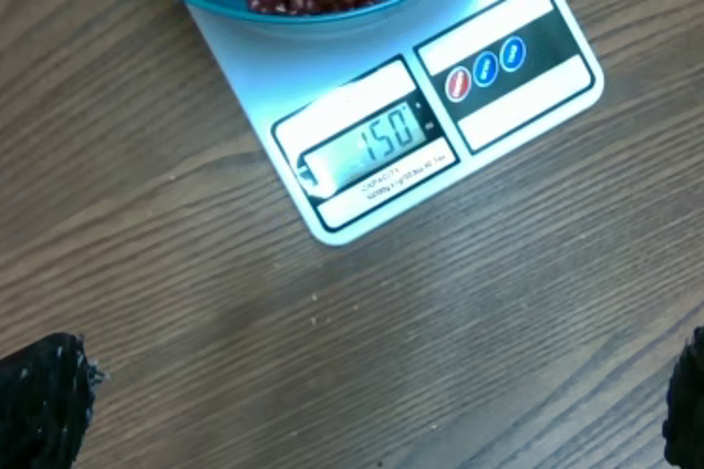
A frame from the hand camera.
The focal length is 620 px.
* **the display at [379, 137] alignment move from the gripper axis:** 0.2 inches to the left, then 1.7 inches down.
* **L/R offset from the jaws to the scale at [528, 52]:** 2.5 inches to the right.
